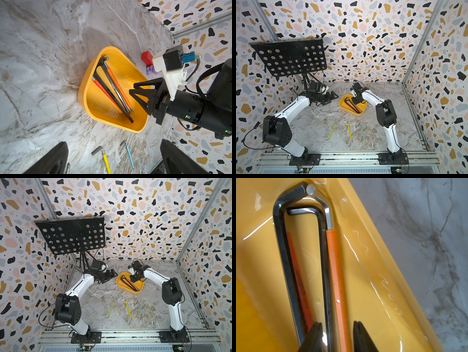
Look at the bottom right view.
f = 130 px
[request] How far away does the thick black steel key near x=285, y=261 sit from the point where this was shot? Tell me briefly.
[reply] Roughly 130mm from the viewpoint.
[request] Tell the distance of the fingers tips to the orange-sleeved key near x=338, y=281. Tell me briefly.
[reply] Estimated at 48mm.
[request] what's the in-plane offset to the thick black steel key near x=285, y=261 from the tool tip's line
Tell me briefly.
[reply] 55mm to the left and 25mm up, then it's aligned.
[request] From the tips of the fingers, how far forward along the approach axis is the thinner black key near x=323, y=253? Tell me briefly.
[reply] About 60mm.
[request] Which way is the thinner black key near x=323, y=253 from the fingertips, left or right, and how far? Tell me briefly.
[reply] Something like 17mm to the left.
